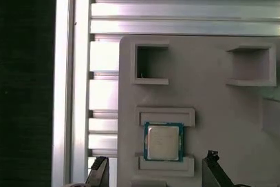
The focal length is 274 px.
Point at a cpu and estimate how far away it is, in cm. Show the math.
Position in the image: (162, 141)
Endpoints: (144, 141), (183, 142)
Size in pixels = sqrt((183 - 144)^2 + (142 - 141)^2) = 39 px
Physical size: about 3.8 cm
Depth = focal length * physical size / size in pixels = 274 * 3.8 / 39 = 26.7 cm
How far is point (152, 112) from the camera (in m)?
0.266
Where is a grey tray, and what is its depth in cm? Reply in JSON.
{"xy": [230, 110], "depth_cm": 27.4}
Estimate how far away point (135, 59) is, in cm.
24.1
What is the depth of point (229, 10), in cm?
28.6
